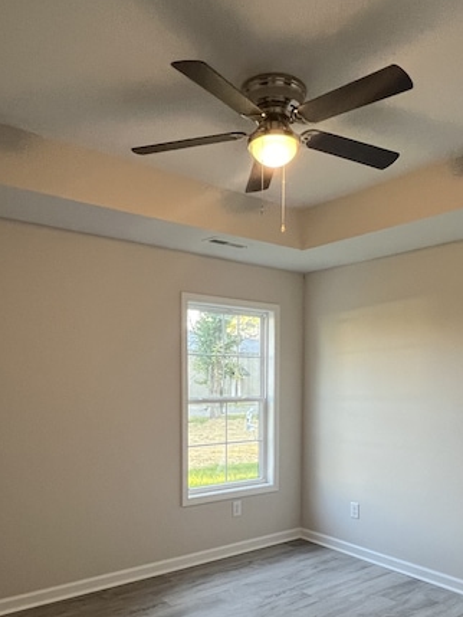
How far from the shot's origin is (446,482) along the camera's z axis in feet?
11.3

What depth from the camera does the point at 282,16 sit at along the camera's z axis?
203 cm

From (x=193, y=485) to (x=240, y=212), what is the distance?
2.09 m

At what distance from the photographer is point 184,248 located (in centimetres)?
398

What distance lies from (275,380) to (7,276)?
225 cm

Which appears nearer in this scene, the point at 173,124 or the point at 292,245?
the point at 173,124

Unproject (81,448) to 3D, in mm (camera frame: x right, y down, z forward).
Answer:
(-1014, 969, 3459)

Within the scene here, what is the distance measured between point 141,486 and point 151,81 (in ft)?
8.38

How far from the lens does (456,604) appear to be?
3014 millimetres

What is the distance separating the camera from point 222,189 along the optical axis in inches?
144

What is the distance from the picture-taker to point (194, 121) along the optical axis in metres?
2.76

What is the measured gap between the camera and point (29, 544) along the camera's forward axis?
3.17 m

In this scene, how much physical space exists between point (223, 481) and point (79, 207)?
2356 millimetres

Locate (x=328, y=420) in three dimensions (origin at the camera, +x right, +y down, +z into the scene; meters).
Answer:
(0.85, 1.01, 4.41)

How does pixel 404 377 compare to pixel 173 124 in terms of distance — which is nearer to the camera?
pixel 173 124

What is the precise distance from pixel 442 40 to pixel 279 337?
2778 millimetres

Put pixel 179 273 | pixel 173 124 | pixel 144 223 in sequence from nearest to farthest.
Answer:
pixel 173 124 < pixel 144 223 < pixel 179 273

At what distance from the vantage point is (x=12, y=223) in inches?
135

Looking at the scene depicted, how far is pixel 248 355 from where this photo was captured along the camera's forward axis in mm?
4496

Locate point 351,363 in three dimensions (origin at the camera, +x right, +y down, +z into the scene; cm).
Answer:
(100, 49, 427)

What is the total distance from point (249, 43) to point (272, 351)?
9.03 ft

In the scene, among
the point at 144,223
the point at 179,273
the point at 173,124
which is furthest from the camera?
the point at 179,273

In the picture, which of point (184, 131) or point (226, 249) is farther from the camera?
point (226, 249)
